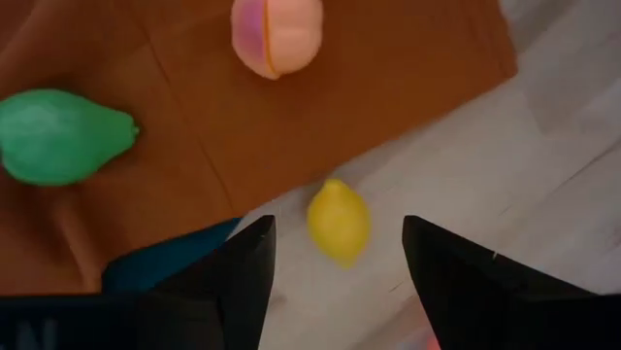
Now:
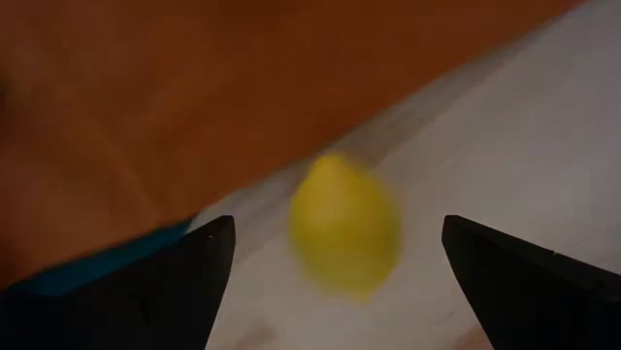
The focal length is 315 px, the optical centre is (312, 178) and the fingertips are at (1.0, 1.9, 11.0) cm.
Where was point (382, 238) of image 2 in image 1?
[360, 229]
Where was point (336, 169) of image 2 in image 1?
[338, 185]
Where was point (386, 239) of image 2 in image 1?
[362, 230]
